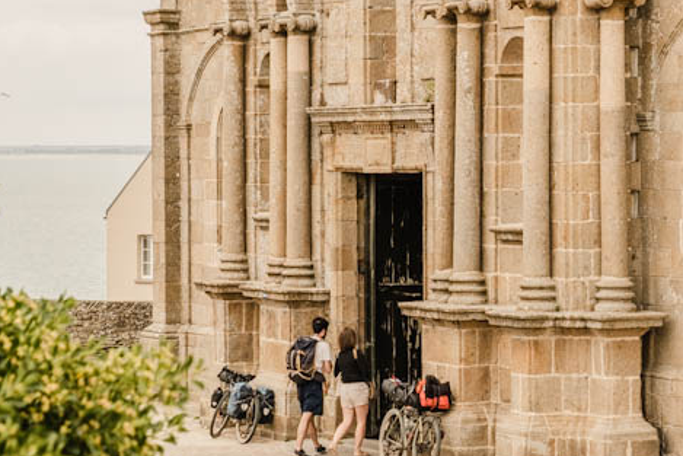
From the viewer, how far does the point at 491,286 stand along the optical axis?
24.7m

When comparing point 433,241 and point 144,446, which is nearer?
point 144,446

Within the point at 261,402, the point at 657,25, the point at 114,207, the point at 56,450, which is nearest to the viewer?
the point at 56,450

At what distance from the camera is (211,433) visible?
28.8 m

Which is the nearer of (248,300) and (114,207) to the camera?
(248,300)

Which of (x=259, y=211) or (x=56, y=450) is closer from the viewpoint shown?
(x=56, y=450)

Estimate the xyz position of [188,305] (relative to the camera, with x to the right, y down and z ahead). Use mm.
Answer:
(-2524, 1274, 33722)

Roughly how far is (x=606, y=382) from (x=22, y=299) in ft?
43.7

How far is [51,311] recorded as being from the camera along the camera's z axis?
1092 centimetres

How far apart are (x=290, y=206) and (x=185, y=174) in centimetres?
577

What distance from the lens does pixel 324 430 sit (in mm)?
27923

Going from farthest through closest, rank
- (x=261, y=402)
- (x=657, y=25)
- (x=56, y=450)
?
(x=261, y=402) → (x=657, y=25) → (x=56, y=450)

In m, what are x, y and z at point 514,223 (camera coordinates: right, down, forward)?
(2.08, -0.05, 24.39)

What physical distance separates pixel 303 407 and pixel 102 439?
1553 centimetres

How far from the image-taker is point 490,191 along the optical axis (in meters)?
24.7

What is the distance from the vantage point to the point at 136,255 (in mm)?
58838

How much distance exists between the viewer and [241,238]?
1179 inches

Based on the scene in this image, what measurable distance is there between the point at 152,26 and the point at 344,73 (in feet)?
23.8

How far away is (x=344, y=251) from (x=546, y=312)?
4.63 m

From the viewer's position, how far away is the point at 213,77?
108ft

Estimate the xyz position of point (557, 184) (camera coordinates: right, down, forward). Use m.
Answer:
(2.52, -0.51, 23.68)

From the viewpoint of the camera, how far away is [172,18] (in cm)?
3370

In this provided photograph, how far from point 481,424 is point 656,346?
2.41 metres
